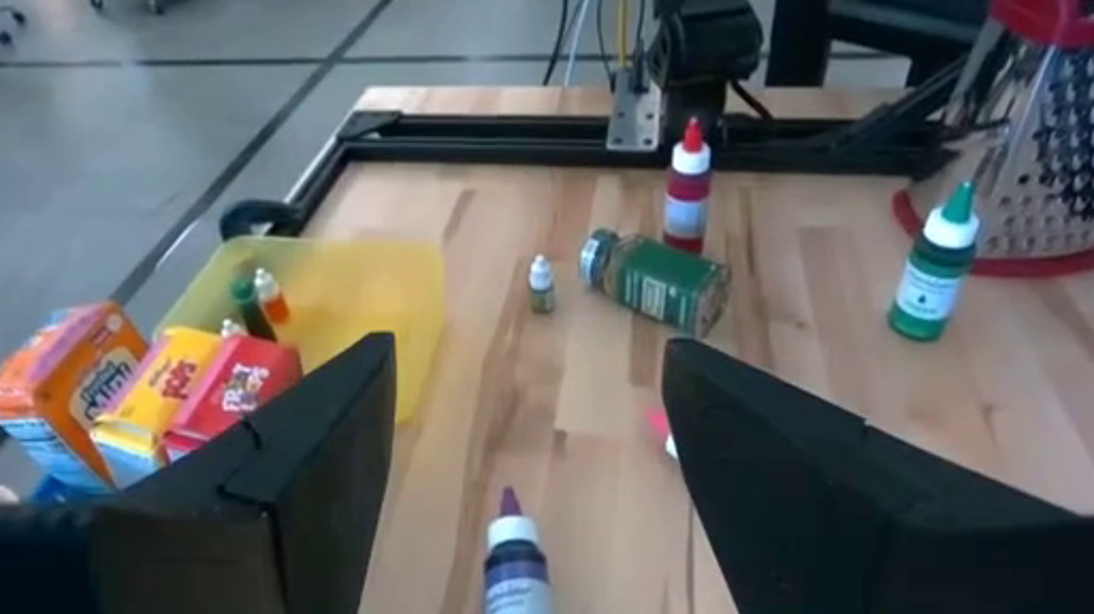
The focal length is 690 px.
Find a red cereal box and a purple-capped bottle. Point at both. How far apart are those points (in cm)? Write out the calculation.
Red cereal box: at (252, 374), depth ≈ 36.6 cm
Purple-capped bottle: at (517, 563), depth ≈ 37.4 cm
Offset in the image plane ≈ 17.6 cm
Depth offset = 37.4 - 36.6 = 0.8 cm
Distance = sqrt(offset in the image plane^2 + depth offset^2) = sqrt(17.6^2 + 0.8^2) = 17.6 cm
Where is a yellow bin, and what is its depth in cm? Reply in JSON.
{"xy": [361, 282], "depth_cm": 56.6}
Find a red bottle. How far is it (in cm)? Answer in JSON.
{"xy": [687, 180], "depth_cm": 54.7}
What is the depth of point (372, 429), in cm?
8.9
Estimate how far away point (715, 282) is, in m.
0.510
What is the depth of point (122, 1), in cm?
461.9
